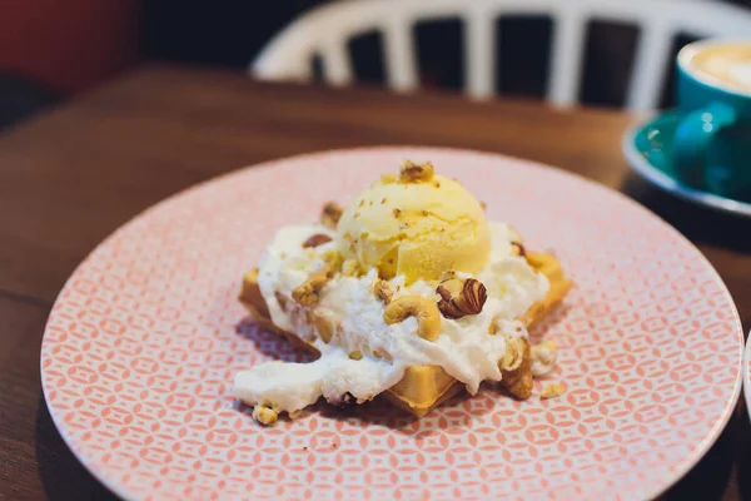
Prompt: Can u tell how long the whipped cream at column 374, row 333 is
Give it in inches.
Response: about 4.6 inches

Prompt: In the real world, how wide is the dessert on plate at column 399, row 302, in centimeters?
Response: about 11.9 centimeters

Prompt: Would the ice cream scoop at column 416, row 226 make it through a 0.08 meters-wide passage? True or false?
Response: true

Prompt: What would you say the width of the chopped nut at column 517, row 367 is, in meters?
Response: about 0.011 meters

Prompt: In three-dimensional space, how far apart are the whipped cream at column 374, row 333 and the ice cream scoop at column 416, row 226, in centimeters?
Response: about 5.0 centimeters

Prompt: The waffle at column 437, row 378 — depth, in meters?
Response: about 0.358 meters

